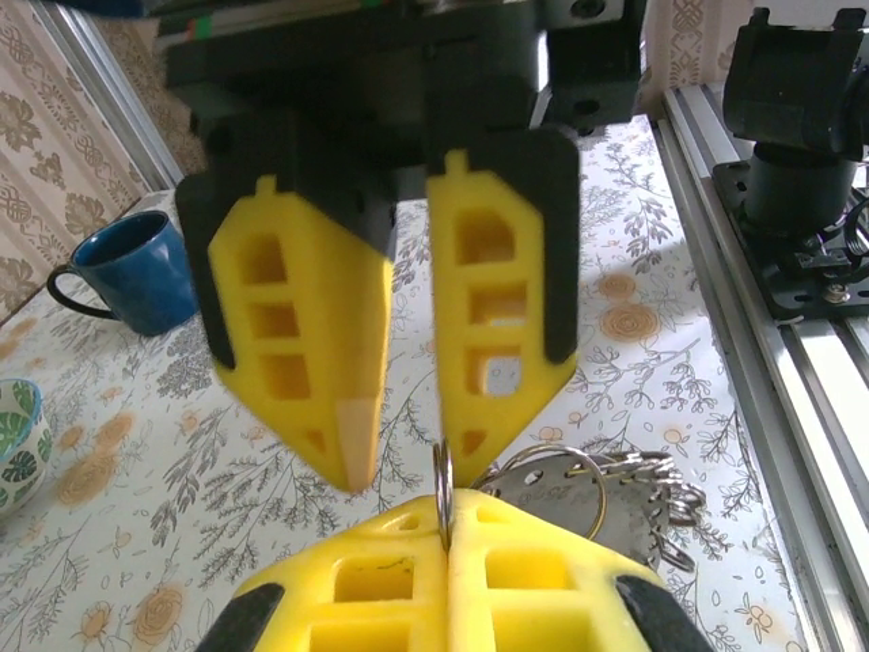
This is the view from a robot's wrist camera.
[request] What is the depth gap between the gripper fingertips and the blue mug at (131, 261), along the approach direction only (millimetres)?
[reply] 346 mm
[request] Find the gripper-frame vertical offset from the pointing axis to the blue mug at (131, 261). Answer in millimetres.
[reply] 70 mm down
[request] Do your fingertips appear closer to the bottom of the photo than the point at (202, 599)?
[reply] no
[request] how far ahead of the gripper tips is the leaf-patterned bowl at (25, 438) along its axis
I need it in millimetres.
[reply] 207 mm
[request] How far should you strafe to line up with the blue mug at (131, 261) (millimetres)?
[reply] 259 mm to the left
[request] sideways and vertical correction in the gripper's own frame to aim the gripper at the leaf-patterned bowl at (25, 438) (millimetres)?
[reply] 274 mm to the left and 144 mm down
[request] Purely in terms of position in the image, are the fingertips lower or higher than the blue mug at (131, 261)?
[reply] lower
